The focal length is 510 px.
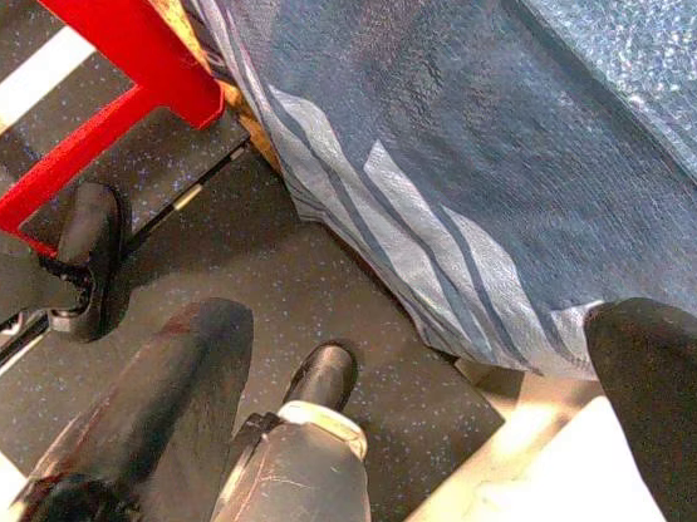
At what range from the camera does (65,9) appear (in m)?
0.374

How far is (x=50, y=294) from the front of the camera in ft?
1.671

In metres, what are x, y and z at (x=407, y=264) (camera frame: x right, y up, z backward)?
(0.043, -0.003, -0.370)

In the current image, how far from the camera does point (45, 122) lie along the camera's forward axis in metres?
0.626

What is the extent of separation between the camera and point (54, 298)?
0.524 metres

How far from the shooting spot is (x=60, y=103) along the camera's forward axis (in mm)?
625

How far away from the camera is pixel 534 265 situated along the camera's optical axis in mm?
244

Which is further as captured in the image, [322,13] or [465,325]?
[465,325]

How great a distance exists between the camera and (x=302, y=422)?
0.311 meters

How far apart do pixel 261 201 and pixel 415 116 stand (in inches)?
17.03

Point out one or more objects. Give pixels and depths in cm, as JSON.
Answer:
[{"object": "dark speckled floor", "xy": [324, 284], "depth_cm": 63.4}]

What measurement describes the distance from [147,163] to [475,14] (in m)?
0.552

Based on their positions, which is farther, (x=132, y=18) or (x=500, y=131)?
(x=132, y=18)

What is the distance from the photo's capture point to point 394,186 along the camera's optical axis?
289mm

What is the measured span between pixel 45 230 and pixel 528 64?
2.104ft

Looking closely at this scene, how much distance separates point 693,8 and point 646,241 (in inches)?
3.14

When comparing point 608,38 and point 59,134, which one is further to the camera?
point 59,134

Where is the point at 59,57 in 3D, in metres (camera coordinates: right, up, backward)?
(-0.353, 0.249, -0.624)
